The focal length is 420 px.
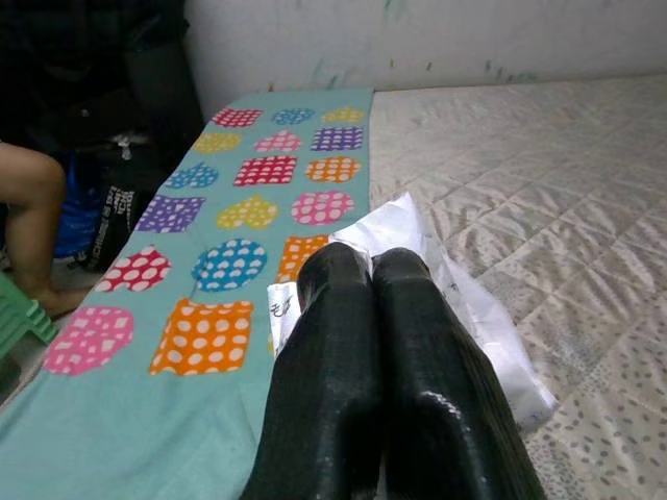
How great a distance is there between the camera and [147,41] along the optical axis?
1.041m

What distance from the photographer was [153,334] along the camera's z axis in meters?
0.595

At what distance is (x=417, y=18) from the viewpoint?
1.282m

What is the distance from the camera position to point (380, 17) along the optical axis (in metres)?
1.288

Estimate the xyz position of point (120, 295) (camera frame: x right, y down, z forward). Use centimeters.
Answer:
(-33.5, 7.7, 67.4)

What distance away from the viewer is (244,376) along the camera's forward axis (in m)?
0.526

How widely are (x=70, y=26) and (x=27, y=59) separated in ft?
0.531

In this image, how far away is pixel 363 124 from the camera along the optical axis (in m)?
1.147

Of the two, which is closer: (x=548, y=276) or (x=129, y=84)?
(x=548, y=276)

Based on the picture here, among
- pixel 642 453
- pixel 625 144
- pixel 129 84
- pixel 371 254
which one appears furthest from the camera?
pixel 129 84

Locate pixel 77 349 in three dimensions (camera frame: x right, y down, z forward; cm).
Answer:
(-34.8, 14.1, 58.3)

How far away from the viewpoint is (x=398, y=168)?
0.939m

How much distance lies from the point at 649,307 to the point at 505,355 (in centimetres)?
58.7

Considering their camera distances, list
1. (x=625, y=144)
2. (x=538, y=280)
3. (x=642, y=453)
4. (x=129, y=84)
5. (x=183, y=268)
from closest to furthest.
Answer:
(x=642, y=453), (x=538, y=280), (x=183, y=268), (x=625, y=144), (x=129, y=84)

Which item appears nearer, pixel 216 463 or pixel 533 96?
pixel 216 463

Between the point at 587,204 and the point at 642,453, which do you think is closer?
the point at 642,453

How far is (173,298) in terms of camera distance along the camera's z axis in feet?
2.150

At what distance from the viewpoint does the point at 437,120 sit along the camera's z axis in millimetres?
1144

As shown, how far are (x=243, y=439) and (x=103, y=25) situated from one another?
3.250 feet

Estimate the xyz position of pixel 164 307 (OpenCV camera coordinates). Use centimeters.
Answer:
(-25.3, 9.2, 64.1)

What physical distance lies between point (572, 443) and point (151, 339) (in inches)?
20.52

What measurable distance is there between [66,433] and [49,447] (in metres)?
0.018

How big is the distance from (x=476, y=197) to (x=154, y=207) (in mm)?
646
